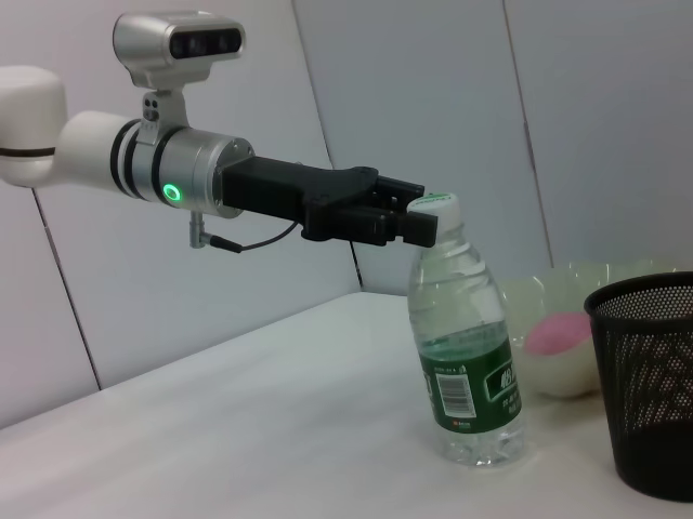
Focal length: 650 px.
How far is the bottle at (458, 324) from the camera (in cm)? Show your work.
Real size ≈ 18.0 cm
Opposite edges: (426, 195), (494, 465)
Size in pixels = √((494 - 426)² + (465 - 195)²) = 278 px
Depth = focal length · real size / size in pixels = 650 · 18.0 / 278 = 42.1 cm
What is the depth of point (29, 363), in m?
0.775
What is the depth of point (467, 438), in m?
0.427
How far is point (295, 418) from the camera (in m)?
0.581
